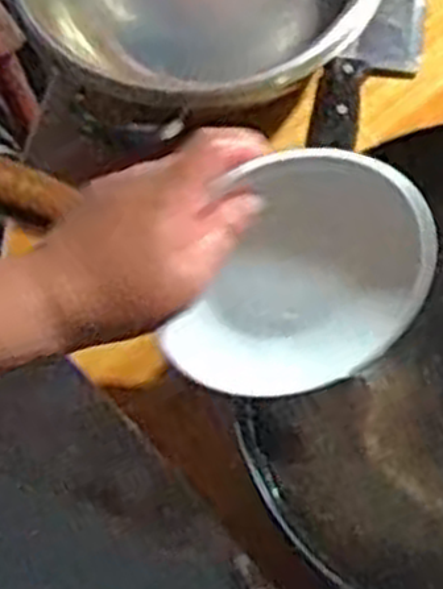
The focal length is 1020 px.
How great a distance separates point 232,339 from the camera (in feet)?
1.846

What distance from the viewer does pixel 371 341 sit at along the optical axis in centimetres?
57.6

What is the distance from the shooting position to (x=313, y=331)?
22.37 inches

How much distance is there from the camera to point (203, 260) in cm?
50.2

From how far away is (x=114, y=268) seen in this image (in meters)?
0.487

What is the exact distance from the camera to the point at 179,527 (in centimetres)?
62.8

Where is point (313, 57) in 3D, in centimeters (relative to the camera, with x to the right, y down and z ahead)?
(6.5, -16.6, 72.4)

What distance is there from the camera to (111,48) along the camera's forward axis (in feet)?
2.704

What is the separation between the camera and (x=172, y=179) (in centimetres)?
49.1

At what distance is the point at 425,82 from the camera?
31.93 inches
